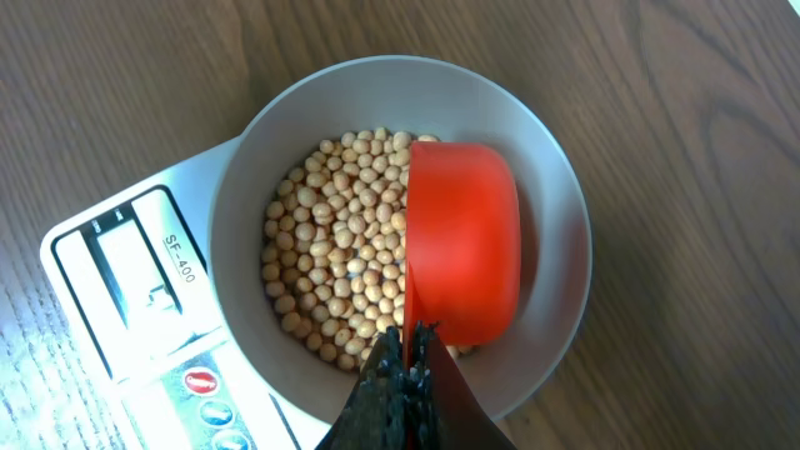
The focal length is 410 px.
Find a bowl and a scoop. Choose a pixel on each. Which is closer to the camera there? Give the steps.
Bowl: pixel (415, 94), depth ~ 14.8 cm
Scoop: pixel (463, 210), depth ~ 10.6 cm
Depths: 10.6 < 14.8
Closer: scoop
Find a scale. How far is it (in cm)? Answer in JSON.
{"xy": [190, 399], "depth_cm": 16.8}
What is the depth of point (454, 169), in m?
0.113
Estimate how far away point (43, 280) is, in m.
0.183
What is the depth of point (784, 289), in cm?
23.7
